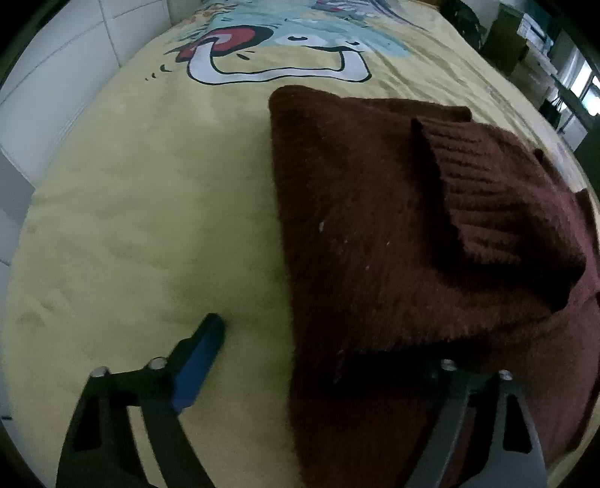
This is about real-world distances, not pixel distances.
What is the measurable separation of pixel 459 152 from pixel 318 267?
0.381 ft

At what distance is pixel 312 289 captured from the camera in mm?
95

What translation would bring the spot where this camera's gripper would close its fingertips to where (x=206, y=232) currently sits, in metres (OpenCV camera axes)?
(-0.057, -0.047, 0.000)

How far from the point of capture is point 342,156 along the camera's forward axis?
0.11 meters

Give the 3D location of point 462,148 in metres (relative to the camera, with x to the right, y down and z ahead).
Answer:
(0.104, -0.068, 0.112)

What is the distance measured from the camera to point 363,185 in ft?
0.34

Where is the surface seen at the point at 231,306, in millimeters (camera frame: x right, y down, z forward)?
(-37, 28, 116)

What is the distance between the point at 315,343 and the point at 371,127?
127mm

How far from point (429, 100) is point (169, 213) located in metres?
0.29

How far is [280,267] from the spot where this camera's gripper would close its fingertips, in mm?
30

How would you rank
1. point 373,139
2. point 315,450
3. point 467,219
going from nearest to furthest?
point 315,450, point 467,219, point 373,139

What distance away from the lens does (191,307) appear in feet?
0.38

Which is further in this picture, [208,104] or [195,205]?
[208,104]

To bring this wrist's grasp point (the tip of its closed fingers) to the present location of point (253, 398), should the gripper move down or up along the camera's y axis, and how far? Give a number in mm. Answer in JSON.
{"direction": "down", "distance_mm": 39}

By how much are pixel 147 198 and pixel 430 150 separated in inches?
7.65

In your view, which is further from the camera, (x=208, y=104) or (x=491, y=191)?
(x=208, y=104)

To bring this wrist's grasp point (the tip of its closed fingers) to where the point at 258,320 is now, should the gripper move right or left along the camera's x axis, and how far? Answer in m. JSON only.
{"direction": "left", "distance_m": 0.022}

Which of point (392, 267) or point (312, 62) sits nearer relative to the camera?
point (392, 267)

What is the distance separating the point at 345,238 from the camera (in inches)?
3.71

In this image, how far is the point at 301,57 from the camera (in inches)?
8.84

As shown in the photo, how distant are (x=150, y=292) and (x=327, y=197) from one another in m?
0.12

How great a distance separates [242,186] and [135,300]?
10.2 centimetres

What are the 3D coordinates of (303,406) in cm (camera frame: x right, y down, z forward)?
(0.1, 6.9, 8.7)

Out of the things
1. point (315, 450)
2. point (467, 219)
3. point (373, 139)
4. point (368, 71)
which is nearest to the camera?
point (315, 450)

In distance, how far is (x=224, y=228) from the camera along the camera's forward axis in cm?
13.2

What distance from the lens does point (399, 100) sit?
0.529 ft

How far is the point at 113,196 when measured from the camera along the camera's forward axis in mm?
143
